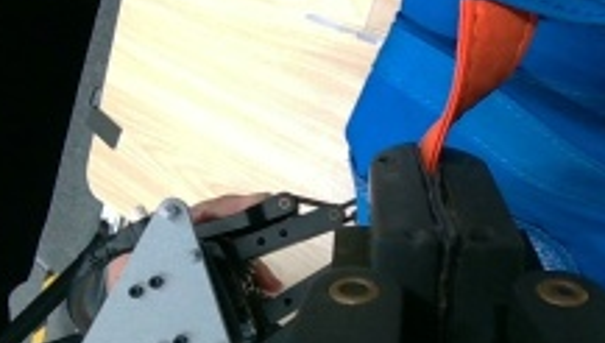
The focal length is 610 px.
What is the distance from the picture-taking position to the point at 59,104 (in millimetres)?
1505

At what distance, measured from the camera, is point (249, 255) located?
27.0cm

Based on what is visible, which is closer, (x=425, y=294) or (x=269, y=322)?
(x=425, y=294)

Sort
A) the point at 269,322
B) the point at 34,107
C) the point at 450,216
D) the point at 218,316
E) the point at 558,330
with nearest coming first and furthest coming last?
the point at 558,330, the point at 450,216, the point at 218,316, the point at 269,322, the point at 34,107

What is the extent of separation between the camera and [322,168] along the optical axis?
1.384ft

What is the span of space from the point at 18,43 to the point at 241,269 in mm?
1282

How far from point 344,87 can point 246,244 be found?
0.559ft

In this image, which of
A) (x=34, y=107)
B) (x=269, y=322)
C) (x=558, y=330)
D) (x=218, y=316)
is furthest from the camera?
(x=34, y=107)

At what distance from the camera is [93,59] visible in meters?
1.51

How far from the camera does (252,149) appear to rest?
1.508 ft

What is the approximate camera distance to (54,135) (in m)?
1.52

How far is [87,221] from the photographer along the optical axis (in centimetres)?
150.3

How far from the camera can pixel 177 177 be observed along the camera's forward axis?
0.51 meters

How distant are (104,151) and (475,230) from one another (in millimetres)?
526

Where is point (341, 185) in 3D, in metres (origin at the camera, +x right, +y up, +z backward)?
(0.027, -0.009, -0.413)

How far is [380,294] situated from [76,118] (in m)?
1.56

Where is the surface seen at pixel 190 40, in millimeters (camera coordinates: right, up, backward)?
(-87, 104, -490)

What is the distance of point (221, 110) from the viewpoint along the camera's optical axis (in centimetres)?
47.5

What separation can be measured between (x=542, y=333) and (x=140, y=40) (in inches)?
19.98

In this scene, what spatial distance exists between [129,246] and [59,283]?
126.5 centimetres

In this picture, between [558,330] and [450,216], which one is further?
[450,216]

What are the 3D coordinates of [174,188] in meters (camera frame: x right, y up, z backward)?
(-0.104, -0.013, -0.514)

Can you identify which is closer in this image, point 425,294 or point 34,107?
point 425,294
